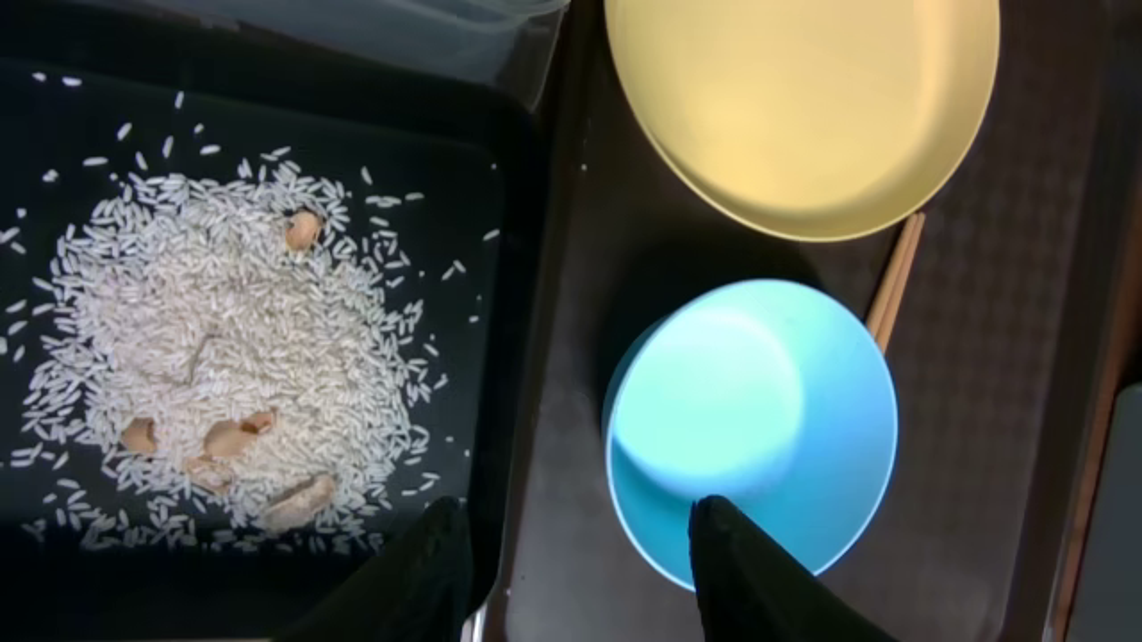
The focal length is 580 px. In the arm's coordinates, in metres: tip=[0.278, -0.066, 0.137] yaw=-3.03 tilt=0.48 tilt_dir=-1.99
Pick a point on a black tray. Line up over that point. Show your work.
Black tray: pixel (441, 136)
Going straight down, the gripper lands at: (481, 390)
Offset right in the picture ≈ -0.016 m
Offset up in the picture ≈ 0.099 m
Picture right, in the arm's axes = (cos(yaw), sin(yaw)) = (cos(-3.03), sin(-3.03)) = (-0.994, -0.111)
Picture up, in the arm's axes = (-sin(yaw), cos(yaw)) = (0.111, -0.994)
Move = offset right * picture right + offset up * picture up = -0.016 * (-0.994, -0.111) + 0.099 * (0.111, -0.994) = (0.027, -0.097) m
New position = tip + move = (0.278, -0.066) + (0.027, -0.097) = (0.305, -0.163) m
Distance to move = sqrt(0.027^2 + (-0.097)^2) = 0.101 m
Lined up before moving (within 0.02 m)? 0.101 >= 0.02, so no
